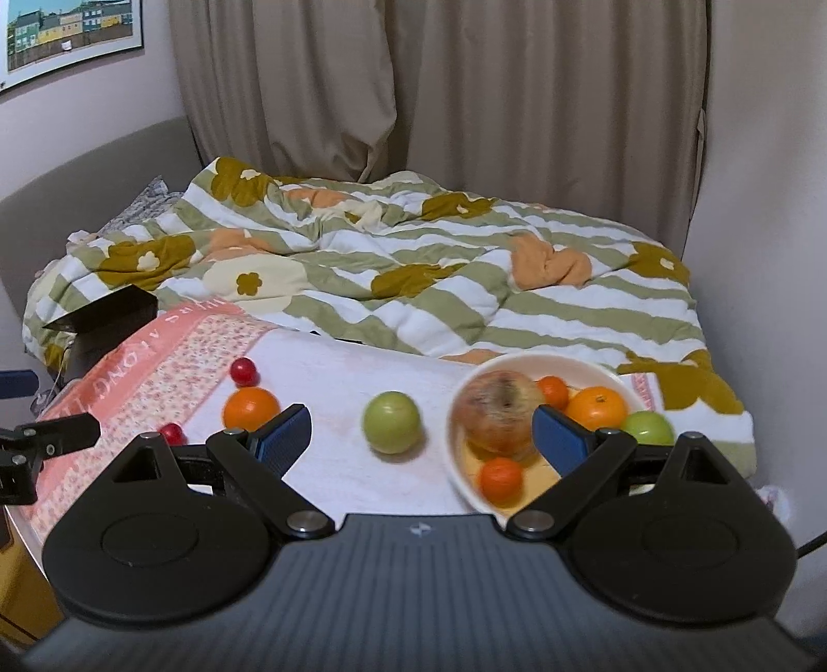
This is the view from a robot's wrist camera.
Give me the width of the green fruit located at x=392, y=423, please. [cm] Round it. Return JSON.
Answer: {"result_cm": 5}
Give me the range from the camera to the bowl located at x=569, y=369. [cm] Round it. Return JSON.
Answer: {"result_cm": 37}
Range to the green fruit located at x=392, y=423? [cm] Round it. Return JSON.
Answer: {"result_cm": 31}
